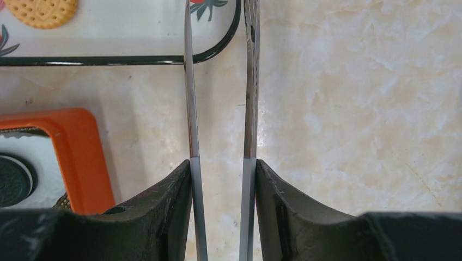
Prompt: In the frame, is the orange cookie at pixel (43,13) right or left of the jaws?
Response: left

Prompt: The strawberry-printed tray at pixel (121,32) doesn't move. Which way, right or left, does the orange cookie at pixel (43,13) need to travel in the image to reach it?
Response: right

